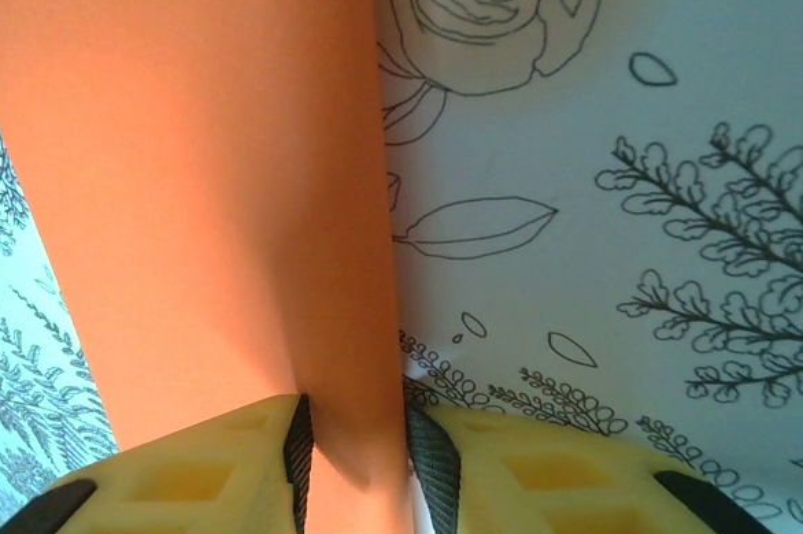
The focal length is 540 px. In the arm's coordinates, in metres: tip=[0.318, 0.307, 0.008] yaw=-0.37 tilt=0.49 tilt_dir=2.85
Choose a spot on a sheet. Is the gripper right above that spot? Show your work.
Sheet: at (202, 158)
Where the gripper would land: (375, 415)
Gap right in the image ≈ -0.029 m
Gap up in the image ≈ 0.044 m
Image right, in the arm's axes = (cos(yaw), sin(yaw)) = (cos(-0.37), sin(-0.37)) = (0.932, -0.362)
Image up, in the arm's axes = (-sin(yaw), cos(yaw)) = (0.362, 0.932)
Move = gap right × image right + gap up × image up = -0.029 × (0.932, -0.362) + 0.044 × (0.362, 0.932) = (-0.011, 0.052) m
Target = tip + move = (0.318, 0.307) + (-0.011, 0.052) = (0.307, 0.359) m
Distance to move = √((-0.011)² + 0.052²) = 0.053 m
Lined up (within 0.02 m)? 0.053 ≥ 0.02, so no
